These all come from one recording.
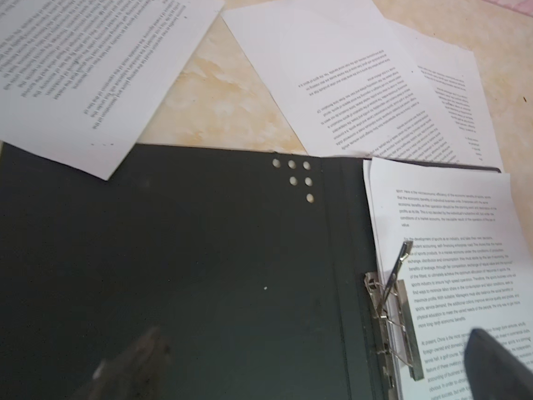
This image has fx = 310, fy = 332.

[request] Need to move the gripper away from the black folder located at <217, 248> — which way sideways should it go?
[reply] right
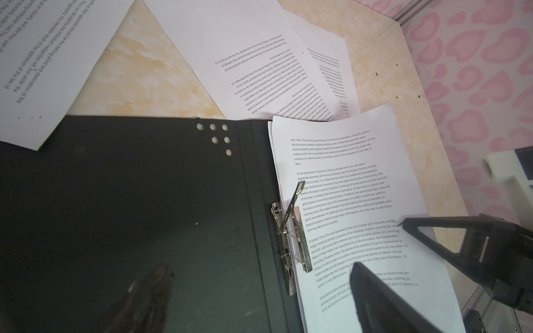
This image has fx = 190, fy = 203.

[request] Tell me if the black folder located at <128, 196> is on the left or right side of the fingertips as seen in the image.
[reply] left
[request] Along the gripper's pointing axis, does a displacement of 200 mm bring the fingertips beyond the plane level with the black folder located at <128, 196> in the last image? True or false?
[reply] True
